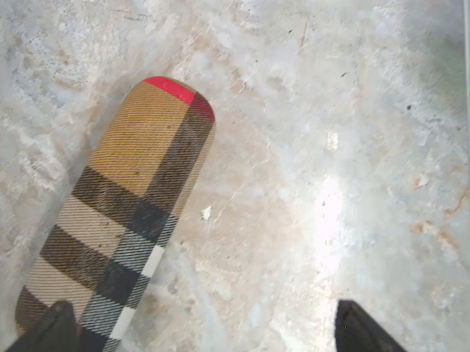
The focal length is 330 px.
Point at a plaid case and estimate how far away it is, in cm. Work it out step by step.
Position in the image: (131, 194)
Endpoints: (67, 199), (165, 247)
Apparent size = √((165 − 67)² + (247 − 199)²) = 109 px
Actual size ≈ 6.0 cm
Depth = focal length × actual size ÷ apparent size = 330 × 6.0 ÷ 109 = 18.2 cm
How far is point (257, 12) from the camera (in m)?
0.249
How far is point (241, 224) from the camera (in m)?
0.216
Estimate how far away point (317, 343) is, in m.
0.204
